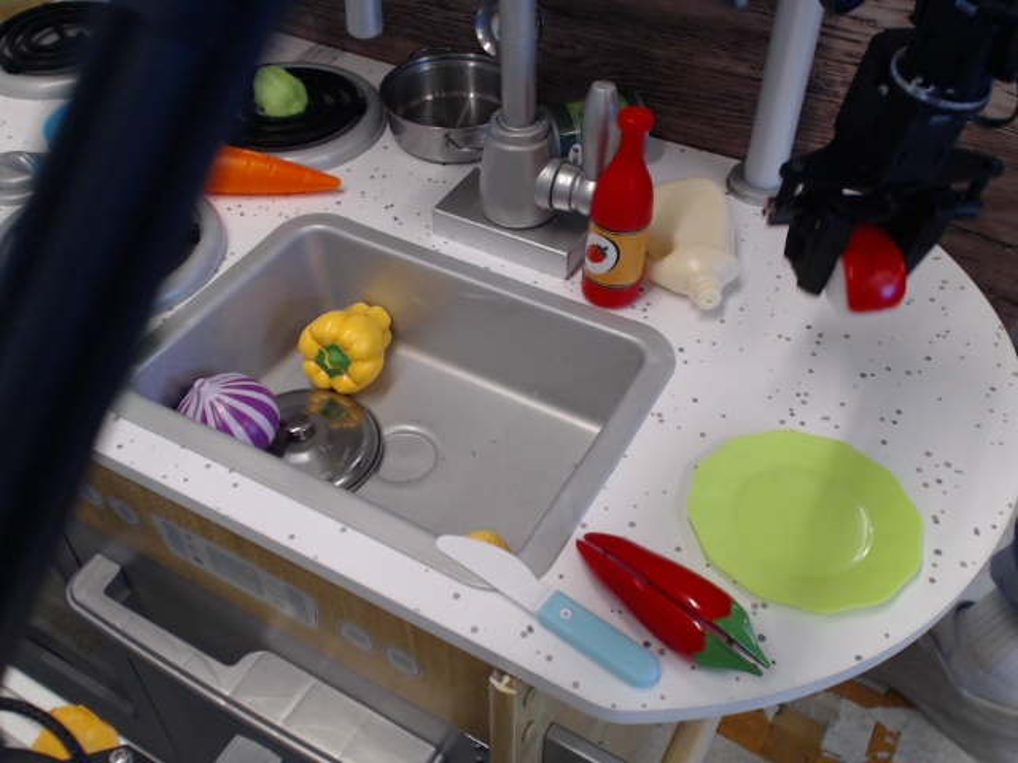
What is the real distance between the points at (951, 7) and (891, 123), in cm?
5.0
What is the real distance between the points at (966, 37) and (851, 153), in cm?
7.1
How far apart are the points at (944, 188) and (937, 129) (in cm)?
4.7
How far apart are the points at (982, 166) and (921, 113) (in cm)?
6.2
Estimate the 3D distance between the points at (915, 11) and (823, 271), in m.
0.114
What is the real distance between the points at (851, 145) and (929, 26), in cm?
6.6
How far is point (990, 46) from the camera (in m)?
0.351
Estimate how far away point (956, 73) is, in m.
0.363
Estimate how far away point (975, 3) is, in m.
0.347
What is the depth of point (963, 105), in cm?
36.6
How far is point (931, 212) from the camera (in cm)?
42.5
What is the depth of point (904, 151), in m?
0.392
